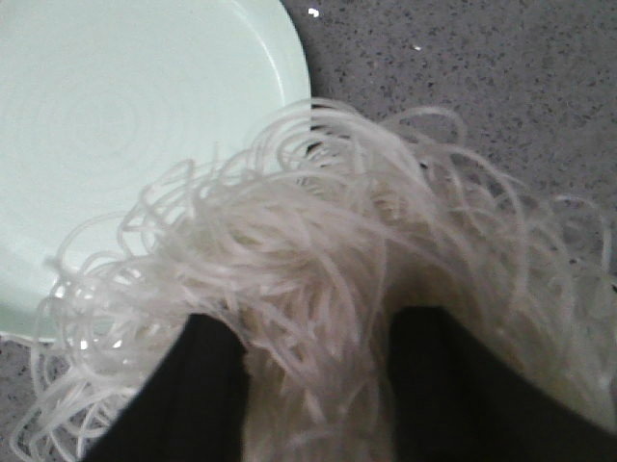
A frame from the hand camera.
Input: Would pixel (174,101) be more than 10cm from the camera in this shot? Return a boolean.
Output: True
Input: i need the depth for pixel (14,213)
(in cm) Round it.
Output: Around 20cm
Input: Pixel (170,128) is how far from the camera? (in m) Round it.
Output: Around 0.21m
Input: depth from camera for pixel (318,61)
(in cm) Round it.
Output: Around 21cm
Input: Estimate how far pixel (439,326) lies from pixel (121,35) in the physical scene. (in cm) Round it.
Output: Around 19cm
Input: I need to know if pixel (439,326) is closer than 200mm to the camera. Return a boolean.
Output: True
